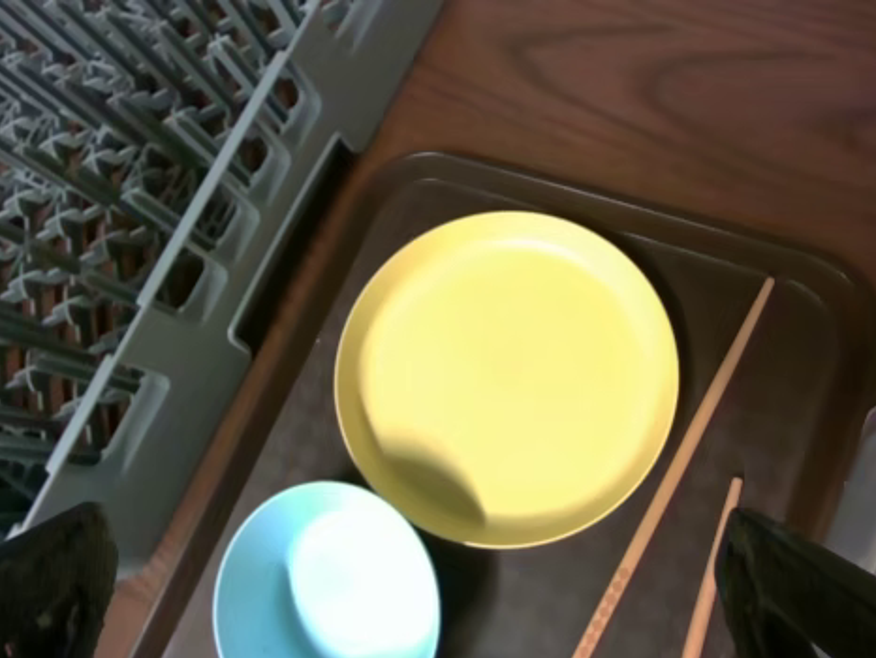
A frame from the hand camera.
1. How much do the fingers need to go left or right to get in line with the longer chopstick at (711, 397)?
right: 154 mm
2. The yellow plate at (508, 363) is on the left or the right of the end effector?
right
